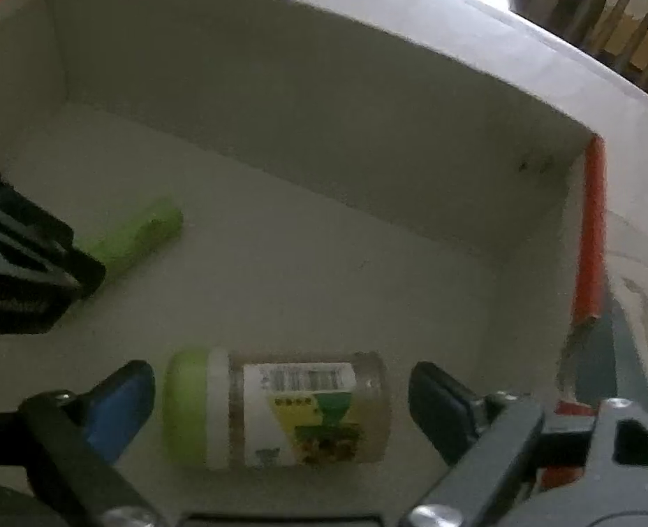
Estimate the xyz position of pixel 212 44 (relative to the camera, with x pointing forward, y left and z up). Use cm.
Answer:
(22.2, 5.1, 10.2)

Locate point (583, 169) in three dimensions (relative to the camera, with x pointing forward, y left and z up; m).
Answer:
(0.189, -0.105, 0.037)

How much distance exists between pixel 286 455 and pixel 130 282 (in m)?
0.115

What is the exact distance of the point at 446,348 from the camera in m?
0.246

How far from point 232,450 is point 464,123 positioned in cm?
15.8

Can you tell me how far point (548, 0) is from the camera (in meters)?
0.773

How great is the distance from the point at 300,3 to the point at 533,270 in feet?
0.483

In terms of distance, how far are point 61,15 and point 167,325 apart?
174mm

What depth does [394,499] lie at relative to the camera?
206mm

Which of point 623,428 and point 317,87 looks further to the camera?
point 317,87

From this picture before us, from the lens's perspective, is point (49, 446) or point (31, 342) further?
point (31, 342)

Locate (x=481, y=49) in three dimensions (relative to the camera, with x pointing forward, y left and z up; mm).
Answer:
(384, -130, 172)

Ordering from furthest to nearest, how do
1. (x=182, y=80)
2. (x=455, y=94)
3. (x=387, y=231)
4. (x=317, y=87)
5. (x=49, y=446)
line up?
1. (x=387, y=231)
2. (x=182, y=80)
3. (x=317, y=87)
4. (x=455, y=94)
5. (x=49, y=446)

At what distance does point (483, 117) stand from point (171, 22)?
14.9 centimetres

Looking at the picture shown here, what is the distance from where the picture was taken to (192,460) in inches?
6.81

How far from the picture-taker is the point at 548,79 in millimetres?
380

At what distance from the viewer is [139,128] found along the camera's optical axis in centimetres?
28.1

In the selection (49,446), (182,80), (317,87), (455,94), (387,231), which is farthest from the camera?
(387,231)

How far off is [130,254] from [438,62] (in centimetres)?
16.1

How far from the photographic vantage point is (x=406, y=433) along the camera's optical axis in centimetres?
22.1

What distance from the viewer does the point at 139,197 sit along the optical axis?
0.850 feet

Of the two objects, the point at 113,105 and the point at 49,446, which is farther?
the point at 113,105

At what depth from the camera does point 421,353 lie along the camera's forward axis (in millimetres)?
242
